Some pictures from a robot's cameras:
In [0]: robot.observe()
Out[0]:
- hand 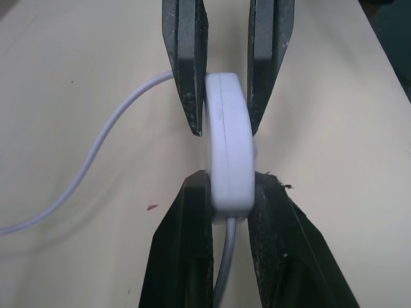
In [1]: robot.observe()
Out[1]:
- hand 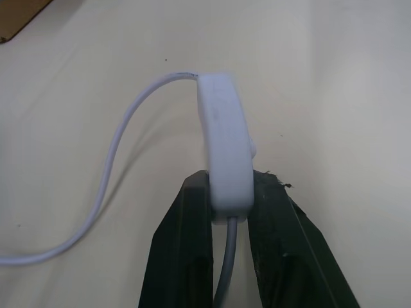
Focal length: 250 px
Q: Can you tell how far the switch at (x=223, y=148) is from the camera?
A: around 3.2 inches
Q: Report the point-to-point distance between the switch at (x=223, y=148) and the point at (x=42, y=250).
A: around 4.9 inches
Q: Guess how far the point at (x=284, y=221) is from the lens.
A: around 2.6 inches
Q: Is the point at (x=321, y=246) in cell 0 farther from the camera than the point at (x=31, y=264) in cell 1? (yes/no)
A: no
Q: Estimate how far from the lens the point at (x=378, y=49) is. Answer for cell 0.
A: around 7.9 inches
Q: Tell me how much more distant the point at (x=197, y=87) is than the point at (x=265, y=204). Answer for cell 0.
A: around 1.0 inches
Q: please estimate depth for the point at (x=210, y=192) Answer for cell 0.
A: around 3.0 inches
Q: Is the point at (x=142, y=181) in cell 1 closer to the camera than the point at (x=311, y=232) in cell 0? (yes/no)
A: no
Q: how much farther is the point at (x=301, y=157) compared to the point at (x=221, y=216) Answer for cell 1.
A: around 2.0 inches
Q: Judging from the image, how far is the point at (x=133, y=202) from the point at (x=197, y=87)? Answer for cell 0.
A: around 3.8 inches
